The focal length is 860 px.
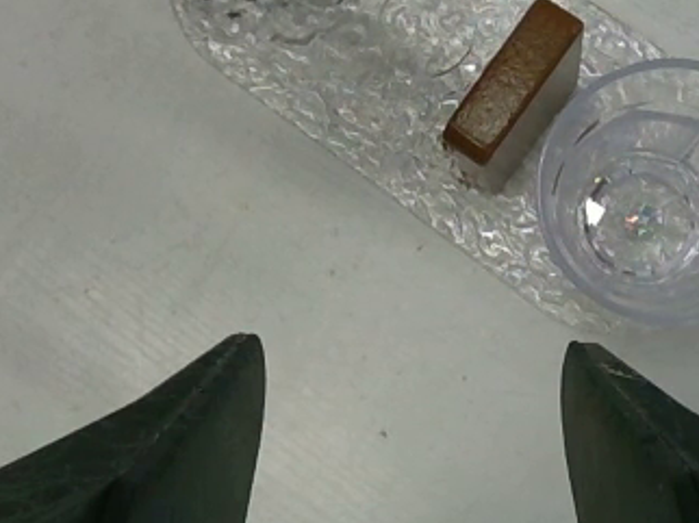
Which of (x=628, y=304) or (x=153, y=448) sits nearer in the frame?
(x=153, y=448)

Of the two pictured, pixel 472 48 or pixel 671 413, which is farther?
pixel 472 48

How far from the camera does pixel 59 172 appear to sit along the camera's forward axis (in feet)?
1.33

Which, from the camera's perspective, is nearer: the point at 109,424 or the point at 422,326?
the point at 109,424

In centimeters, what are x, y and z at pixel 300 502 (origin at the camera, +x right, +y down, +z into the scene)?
(-2.0, 10.3, 36.8)

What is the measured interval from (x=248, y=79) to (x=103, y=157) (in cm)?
7.7

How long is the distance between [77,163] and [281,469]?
0.17 m

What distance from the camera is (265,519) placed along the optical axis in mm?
371

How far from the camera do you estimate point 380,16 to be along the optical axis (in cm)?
37.3

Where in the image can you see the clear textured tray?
(387, 157)

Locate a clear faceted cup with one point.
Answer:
[671,192]

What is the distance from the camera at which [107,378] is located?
0.39 m

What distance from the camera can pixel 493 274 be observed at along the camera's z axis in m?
0.36

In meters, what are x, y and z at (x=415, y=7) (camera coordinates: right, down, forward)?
(0.029, -0.111, 0.370)

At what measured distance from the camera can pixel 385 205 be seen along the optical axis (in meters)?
0.37

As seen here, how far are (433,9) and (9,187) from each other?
0.694 feet

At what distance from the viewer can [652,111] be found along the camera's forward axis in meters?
0.26

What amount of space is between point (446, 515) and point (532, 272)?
10.7cm

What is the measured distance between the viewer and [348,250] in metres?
0.37
